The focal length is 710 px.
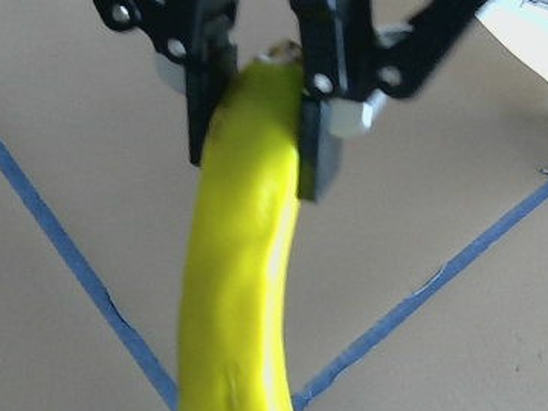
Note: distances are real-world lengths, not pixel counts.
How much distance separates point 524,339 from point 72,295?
0.930 ft

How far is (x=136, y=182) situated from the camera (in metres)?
0.429

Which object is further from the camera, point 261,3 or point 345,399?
point 261,3

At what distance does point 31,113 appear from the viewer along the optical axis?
430 millimetres

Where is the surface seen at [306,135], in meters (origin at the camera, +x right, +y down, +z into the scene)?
(0.008, -0.017, 0.175)

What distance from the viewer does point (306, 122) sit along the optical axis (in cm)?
17.4

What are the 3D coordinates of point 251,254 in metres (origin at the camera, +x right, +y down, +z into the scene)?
(-0.005, 0.012, 0.168)

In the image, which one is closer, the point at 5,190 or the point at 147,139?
the point at 5,190

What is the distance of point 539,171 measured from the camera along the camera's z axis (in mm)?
533

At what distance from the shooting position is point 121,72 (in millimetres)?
464

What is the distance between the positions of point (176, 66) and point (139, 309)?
0.239 m

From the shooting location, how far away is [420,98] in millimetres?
533

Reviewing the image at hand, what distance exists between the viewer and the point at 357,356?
416 mm

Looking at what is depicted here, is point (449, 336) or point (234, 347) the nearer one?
point (234, 347)

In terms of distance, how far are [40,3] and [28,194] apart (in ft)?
0.475

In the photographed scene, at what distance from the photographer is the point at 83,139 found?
17.02 inches

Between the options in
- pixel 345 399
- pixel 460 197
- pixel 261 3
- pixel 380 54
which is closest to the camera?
pixel 380 54

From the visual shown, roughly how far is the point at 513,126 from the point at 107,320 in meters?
0.346

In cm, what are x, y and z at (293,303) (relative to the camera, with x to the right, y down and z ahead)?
(1.2, 5.8, 42.1)

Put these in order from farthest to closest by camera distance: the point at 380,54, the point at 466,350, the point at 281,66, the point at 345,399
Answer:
1. the point at 466,350
2. the point at 345,399
3. the point at 281,66
4. the point at 380,54

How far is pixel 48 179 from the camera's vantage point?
413mm

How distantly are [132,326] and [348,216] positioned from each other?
0.158 m
